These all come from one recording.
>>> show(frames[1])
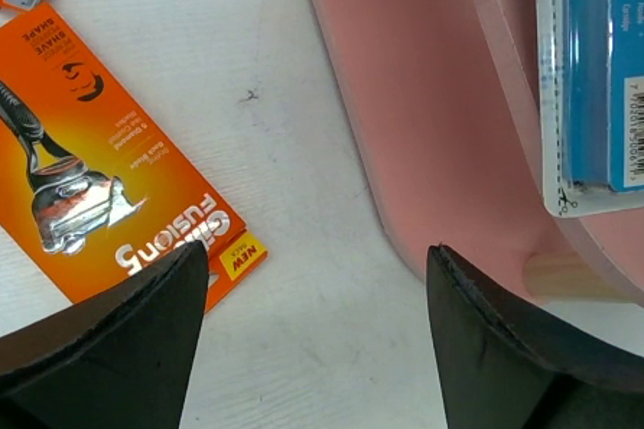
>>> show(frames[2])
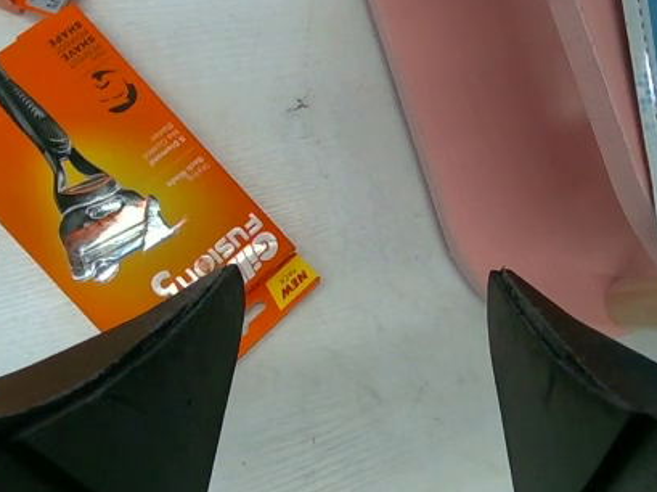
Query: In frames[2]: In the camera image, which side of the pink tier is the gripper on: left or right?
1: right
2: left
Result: 2
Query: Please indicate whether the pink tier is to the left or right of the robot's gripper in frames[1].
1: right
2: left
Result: 1
